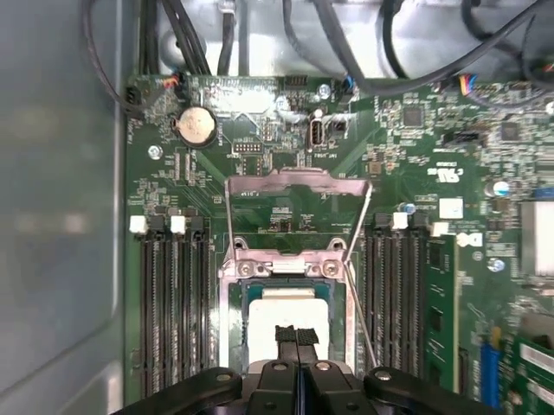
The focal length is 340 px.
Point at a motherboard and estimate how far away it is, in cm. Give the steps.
Location: (421, 164)
Edges: (126, 238), (544, 242)
Apparent span = sqrt((544 - 126)^2 + (242 - 238)^2) = 418 px
Real span ≈ 23.3 cm
Depth = focal length * real span / apparent span = 340 * 23.3 / 418 = 19.0 cm
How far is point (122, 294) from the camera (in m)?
0.188
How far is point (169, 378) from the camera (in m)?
0.189
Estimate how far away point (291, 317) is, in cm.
18.4
